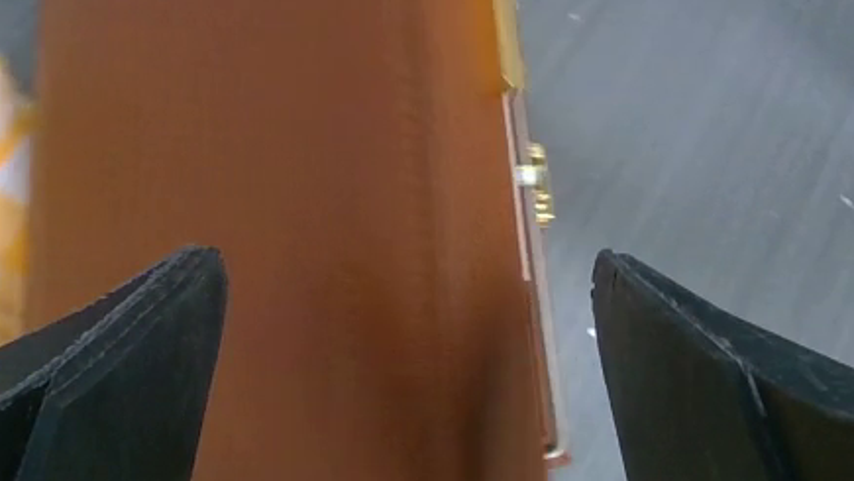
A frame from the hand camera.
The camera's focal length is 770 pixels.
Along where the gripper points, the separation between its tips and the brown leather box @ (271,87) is 6.4 cm.
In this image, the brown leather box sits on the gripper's left.
